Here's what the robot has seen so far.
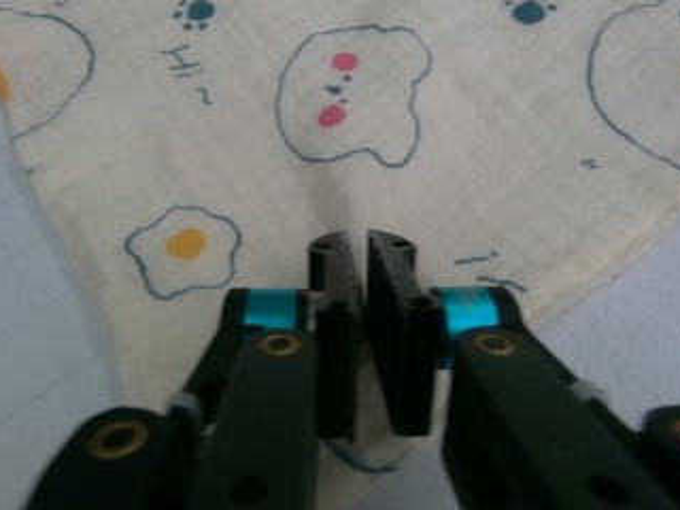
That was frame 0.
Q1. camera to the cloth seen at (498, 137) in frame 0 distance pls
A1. 13.6 centimetres

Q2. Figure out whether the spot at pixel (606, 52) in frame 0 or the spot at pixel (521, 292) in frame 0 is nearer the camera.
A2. the spot at pixel (521, 292) in frame 0

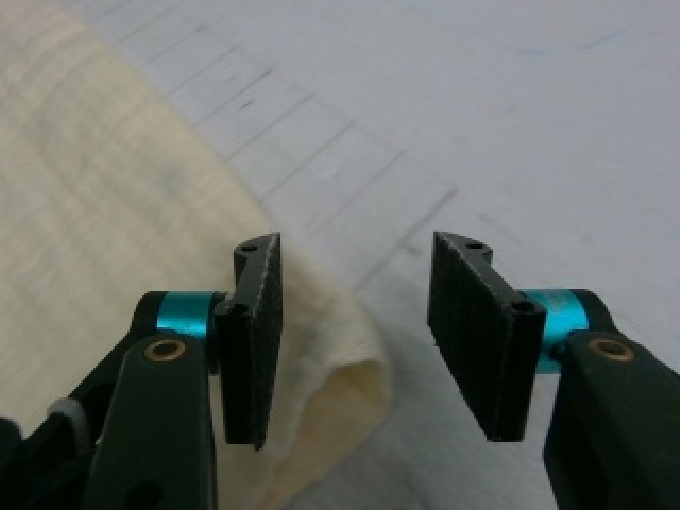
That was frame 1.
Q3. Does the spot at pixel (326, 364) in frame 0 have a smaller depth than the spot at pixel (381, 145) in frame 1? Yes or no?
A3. yes

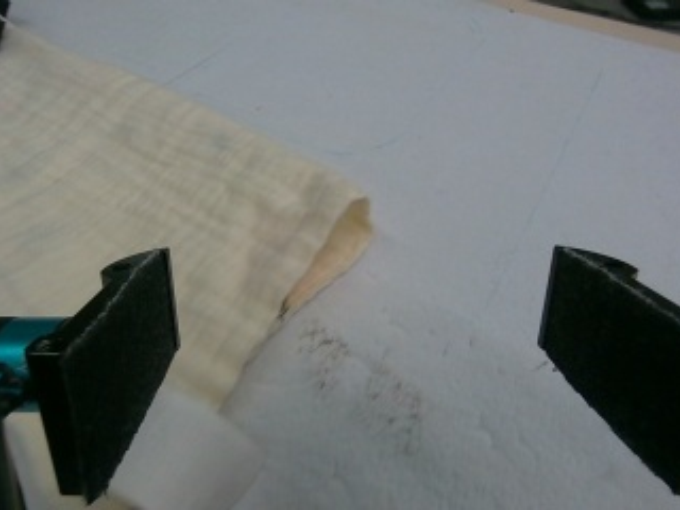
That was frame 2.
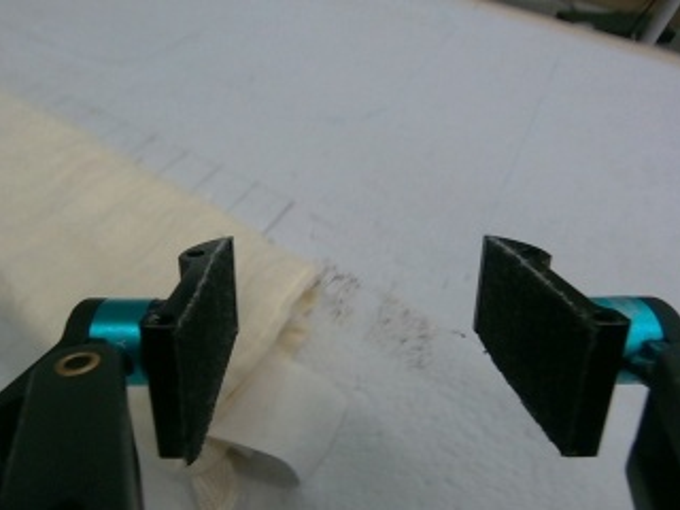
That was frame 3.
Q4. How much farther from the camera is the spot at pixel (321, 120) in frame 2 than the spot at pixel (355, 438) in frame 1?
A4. 13.8 centimetres

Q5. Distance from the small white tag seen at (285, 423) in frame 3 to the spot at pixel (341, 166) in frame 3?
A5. 12.5 centimetres

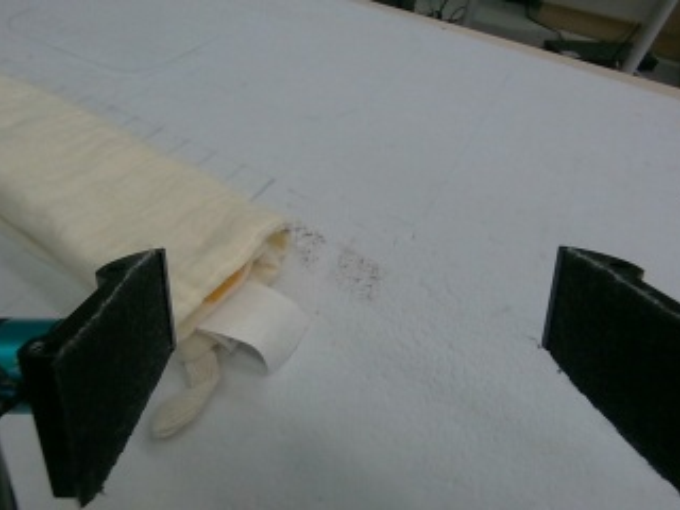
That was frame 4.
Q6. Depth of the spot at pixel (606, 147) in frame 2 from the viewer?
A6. 23.5 centimetres

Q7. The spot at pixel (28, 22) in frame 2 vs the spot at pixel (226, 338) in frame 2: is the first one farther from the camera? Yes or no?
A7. yes

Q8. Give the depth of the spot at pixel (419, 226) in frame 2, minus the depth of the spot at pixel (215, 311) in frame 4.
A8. 3.0 centimetres

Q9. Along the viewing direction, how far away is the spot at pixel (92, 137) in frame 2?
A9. 22.8 centimetres

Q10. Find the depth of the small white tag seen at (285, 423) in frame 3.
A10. 13.3 centimetres

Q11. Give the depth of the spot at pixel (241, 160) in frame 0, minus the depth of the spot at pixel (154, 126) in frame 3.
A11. -8.9 centimetres

